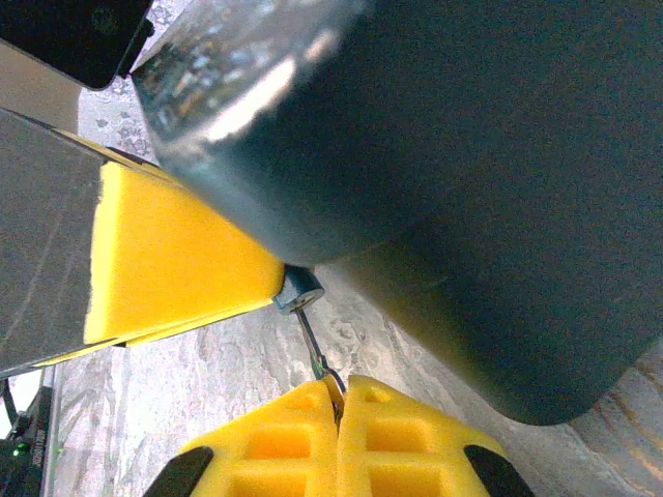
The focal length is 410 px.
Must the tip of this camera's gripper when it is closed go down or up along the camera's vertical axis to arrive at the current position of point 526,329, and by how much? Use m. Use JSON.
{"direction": "up", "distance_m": 0.024}

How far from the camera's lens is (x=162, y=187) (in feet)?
0.256

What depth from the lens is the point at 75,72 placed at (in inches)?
4.88

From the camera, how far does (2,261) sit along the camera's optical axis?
0.260 ft

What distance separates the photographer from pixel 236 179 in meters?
0.040

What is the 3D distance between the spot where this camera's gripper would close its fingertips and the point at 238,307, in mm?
32

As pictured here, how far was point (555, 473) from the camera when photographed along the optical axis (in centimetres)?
8.1

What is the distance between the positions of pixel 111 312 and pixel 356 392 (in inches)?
1.97

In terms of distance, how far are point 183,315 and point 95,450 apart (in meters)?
0.248

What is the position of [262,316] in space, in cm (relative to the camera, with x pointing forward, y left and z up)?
(18.6, 3.2, -3.1)

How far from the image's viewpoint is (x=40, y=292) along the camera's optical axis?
0.077m

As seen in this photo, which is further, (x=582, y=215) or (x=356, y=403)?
(x=356, y=403)

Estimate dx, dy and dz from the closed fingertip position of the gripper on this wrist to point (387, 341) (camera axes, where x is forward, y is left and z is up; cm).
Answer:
(3.4, -1.6, 0.6)

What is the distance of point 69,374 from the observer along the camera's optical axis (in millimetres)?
392

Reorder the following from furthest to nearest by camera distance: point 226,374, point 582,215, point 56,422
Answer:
point 56,422 → point 226,374 → point 582,215

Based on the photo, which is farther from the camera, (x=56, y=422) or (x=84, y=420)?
(x=56, y=422)

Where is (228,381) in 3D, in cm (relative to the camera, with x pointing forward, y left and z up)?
(18.3, 4.7, -6.0)

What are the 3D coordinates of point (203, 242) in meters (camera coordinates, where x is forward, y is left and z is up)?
(0.082, 0.026, 0.001)

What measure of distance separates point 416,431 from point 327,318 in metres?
0.084

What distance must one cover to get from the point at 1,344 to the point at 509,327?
0.092m

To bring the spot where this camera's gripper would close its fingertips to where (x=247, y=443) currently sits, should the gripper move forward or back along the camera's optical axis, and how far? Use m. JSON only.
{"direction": "back", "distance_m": 0.027}

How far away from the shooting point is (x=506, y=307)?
5.3 centimetres

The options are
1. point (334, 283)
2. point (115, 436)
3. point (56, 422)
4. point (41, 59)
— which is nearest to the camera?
point (41, 59)

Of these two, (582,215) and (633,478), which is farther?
(633,478)

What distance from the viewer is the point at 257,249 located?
3.44 inches
